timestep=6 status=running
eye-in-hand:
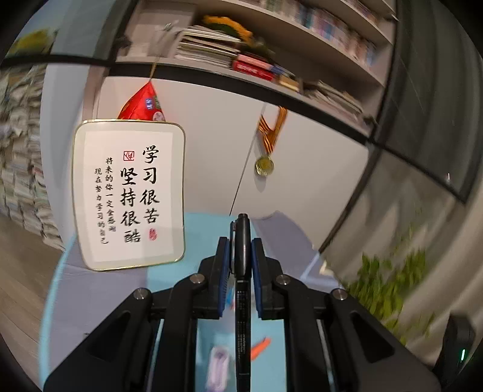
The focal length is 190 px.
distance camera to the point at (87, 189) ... 20.7 cm
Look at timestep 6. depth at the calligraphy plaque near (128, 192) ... 24.9 cm
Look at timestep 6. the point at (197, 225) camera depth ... 42.1 cm
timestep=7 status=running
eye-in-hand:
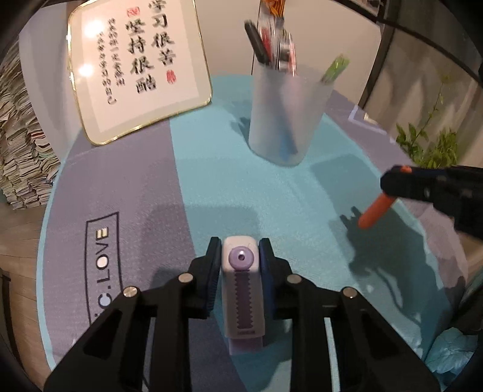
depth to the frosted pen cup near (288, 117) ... 14.4 cm
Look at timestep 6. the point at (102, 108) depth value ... 39.7 cm
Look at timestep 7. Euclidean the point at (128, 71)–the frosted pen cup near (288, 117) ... 21.2 cm
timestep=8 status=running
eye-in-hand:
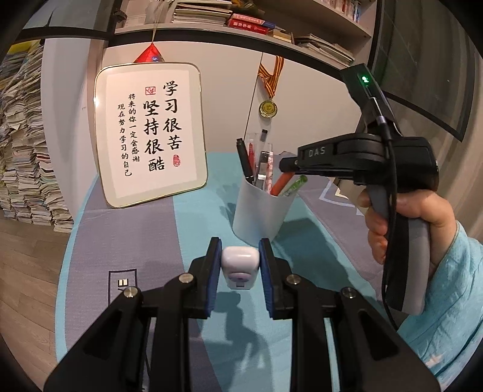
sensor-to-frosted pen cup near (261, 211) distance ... 22.1 cm
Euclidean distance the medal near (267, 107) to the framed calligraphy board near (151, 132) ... 44.2 cm
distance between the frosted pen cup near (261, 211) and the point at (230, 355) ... 16.9 cm
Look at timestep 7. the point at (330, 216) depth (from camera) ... 15.7 cm
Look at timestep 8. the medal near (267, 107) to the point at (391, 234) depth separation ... 47.3 cm
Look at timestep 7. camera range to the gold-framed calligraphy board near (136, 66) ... 16.7 cm
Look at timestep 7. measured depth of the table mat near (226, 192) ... 16.3 cm
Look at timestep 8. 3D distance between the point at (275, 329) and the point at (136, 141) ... 32.5 cm
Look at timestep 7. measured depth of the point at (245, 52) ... 43.7 cm
